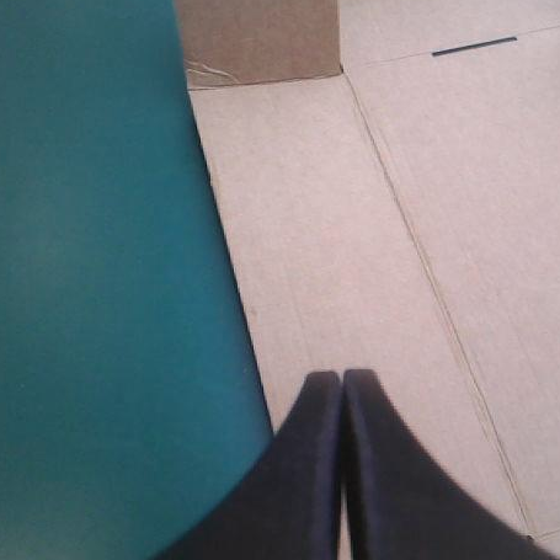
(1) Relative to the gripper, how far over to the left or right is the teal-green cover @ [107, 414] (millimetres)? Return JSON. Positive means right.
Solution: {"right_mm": -99}
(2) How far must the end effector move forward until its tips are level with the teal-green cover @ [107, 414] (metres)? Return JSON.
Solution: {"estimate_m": 0.122}
